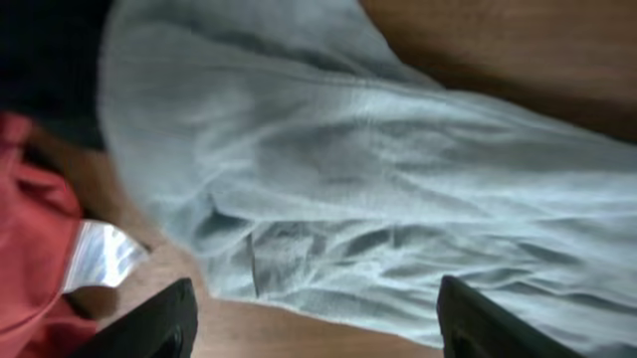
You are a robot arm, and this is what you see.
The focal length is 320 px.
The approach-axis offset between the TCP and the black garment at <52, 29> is 45 mm.
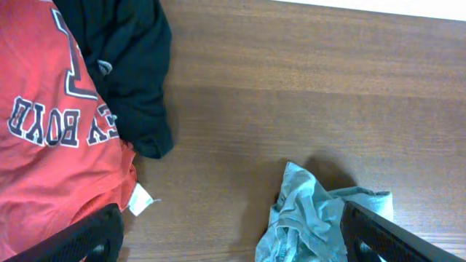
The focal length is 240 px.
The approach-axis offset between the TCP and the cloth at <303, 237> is 147 mm.
